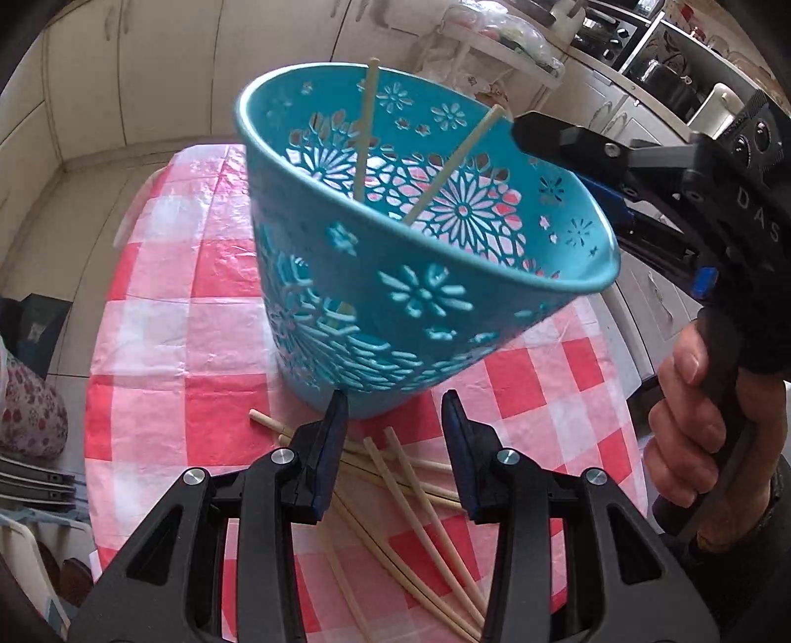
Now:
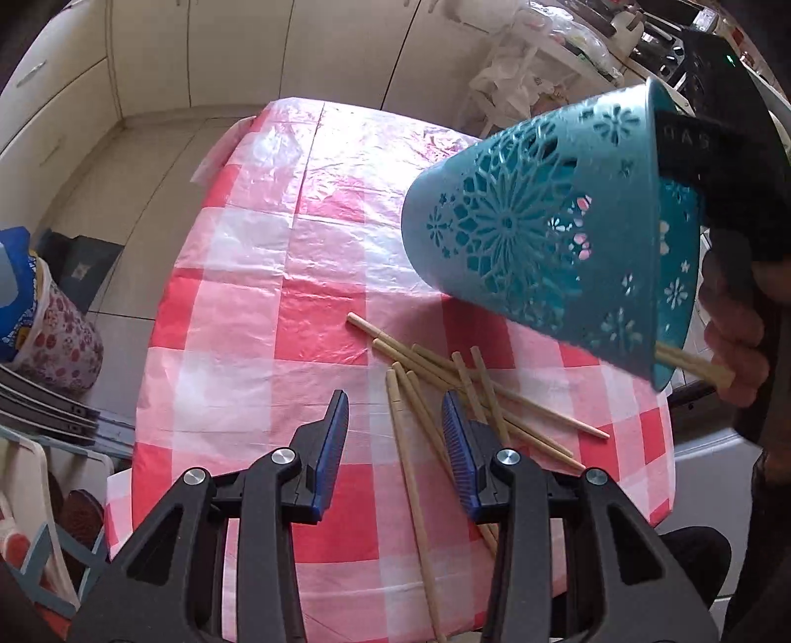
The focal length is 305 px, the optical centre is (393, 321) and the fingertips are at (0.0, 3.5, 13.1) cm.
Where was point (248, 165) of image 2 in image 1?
[147, 242]
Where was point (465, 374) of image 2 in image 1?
[378, 456]
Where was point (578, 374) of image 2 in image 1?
[521, 422]
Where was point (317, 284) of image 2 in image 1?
[217, 380]
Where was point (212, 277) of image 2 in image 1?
[123, 383]
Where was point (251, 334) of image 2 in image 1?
[165, 442]
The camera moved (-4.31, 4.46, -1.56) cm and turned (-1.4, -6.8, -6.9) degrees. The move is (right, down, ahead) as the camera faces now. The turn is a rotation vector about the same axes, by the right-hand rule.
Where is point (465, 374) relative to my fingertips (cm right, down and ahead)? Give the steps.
Same point in image 1: (378, 456)
Lens distortion: too large to triangulate
Depth by eye ~ 18.8 cm
Right of the camera ~ 4.6 cm
Down from the camera ~ 3.3 cm
From the fingertips = (right, down, depth) - fingertips = (4.6, 3.3, 18.8) - (0.0, 3.5, 13.1) = (4.6, -0.2, 5.7) cm
Between the fingers? no
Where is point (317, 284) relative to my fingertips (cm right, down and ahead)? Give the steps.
Same point in image 1: (217, 380)
Lens distortion: too large to triangulate
Depth by eye ~ 19.3 cm
Right of the camera = (x - centre x) * depth / focal length = (317 - 393) * 19.3 / 305 = -4.8 cm
Down from the camera = (y - centre y) * depth / focal length = (284 - 321) * 19.3 / 305 = -2.3 cm
From the fingertips = (right, down, depth) - fingertips = (-4.8, -2.3, 19.3) - (0.0, 3.5, 13.1) = (-4.8, -5.8, 6.2) cm
Between the fingers? no
